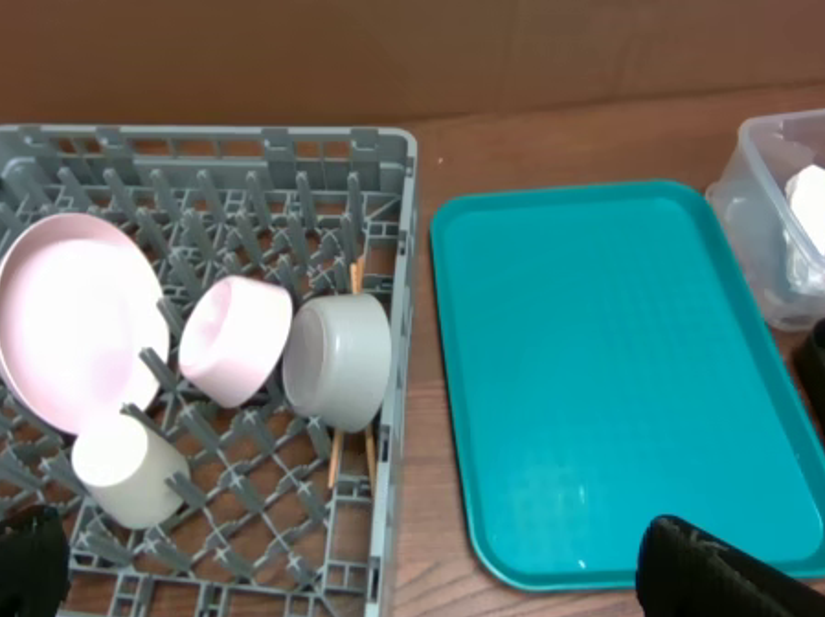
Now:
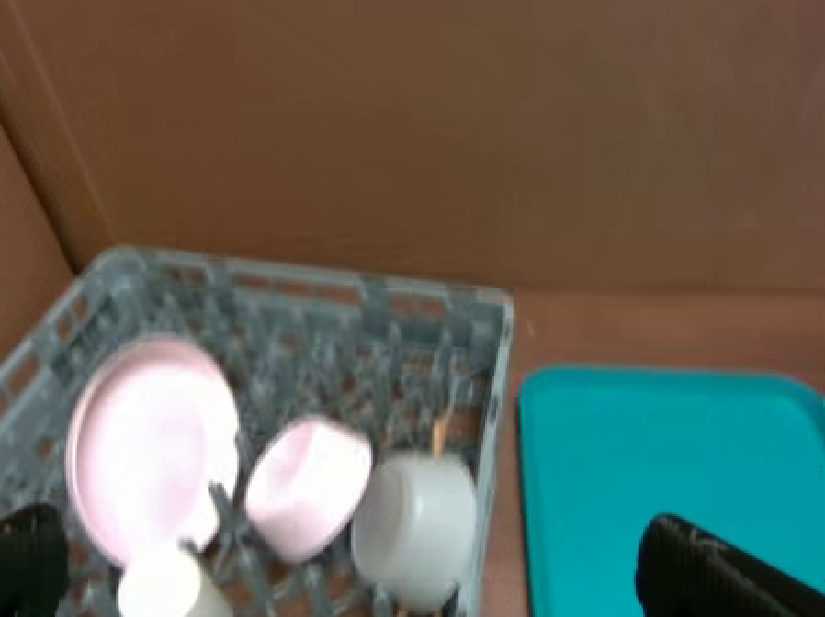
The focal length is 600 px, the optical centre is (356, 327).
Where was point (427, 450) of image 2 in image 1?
[346, 290]
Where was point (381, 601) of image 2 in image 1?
[314, 426]
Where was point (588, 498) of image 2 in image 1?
[497, 314]
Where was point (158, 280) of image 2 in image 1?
[48, 152]
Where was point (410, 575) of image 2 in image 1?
[339, 402]
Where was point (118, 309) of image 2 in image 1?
[12, 190]
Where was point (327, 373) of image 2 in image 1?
[241, 228]
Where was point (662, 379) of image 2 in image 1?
[561, 195]
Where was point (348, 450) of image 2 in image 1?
[268, 301]
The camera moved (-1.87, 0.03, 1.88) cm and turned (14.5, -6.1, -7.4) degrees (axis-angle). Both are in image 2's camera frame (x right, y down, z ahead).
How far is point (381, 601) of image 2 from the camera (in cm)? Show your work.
Same point in image 1: (314, 426)
Lens distortion: small
Corrected for the turn = (314, 426) rotated by (-14.5, 6.1, 7.4) degrees = (354, 589)
Shift in x = 354 − 381 = -27 px
Pixels from centre = 354 − 356 = -2 px
Depth = (focal length × move right − pixels from centre × move ahead) ÷ shift = (600 × (-1.87) − (-2) × 1.88) ÷ (-27) = (-1122 − (-3.76)) ÷ (-27) = -1118.24 ÷ (-27) = 41.4 cm
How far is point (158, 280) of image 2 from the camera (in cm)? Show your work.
Same point in image 1: (48, 152)
Lens distortion: small
Corrected for the turn = (48, 152) rotated by (-14.5, 6.1, 7.4) degrees = (150, 282)
Shift in x = 150 − 158 = -8 px, too small to triangulate
Depth ≈ 72.5 cm
